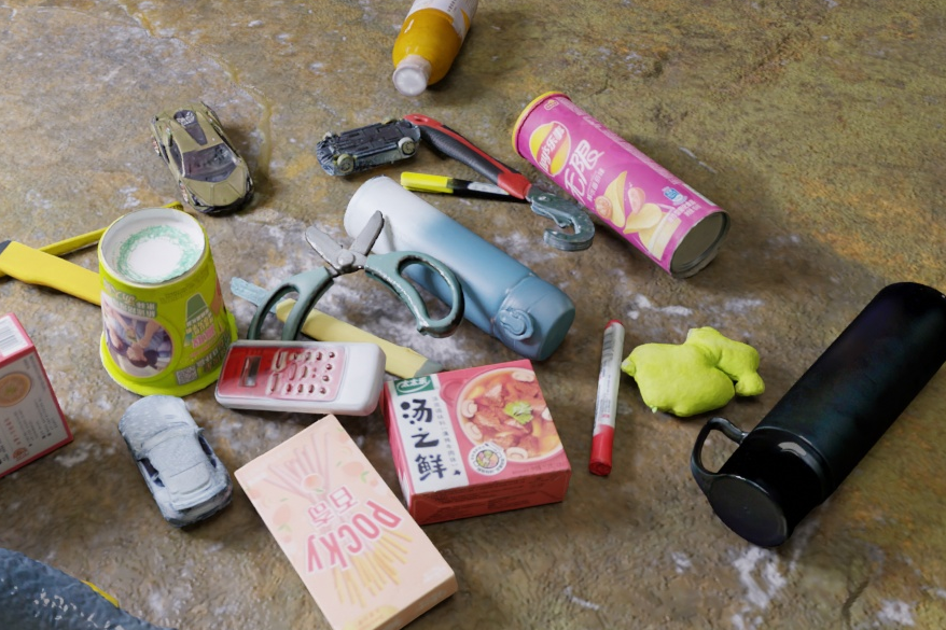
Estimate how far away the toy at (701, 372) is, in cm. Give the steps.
Edges: (639, 390), (758, 351)
Physical size ≈ 9.6 cm
Size in pixels = √((758 − 639)² + (390 − 351)²) = 125 px
Focal length ≈ 990 px
Depth = focal length × physical size / size in pixels = 990 × 9.6 / 125 = 76.0 cm
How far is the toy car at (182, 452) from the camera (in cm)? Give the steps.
Edges: (144, 397), (205, 519)
Physical size ≈ 10.0 cm
Size in pixels = √((205 − 144)² + (519 − 397)²) = 136 px
Depth = focal length × physical size / size in pixels = 990 × 10.0 / 136 = 72.8 cm
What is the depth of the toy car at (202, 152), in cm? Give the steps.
Edges: (175, 109), (231, 212)
Physical size ≈ 11.5 cm
Size in pixels = √((231 − 175)² + (212 − 109)²) = 117 px
Depth = focal length × physical size / size in pixels = 990 × 11.5 / 117 = 97.3 cm
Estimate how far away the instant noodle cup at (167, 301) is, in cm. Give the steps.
Edges: (164, 207), (164, 394)
Physical size ≈ 14.5 cm
Size in pixels = 394 − 207 = 187 px
Depth = focal length × physical size / size in pixels = 990 × 14.5 / 187 = 76.8 cm
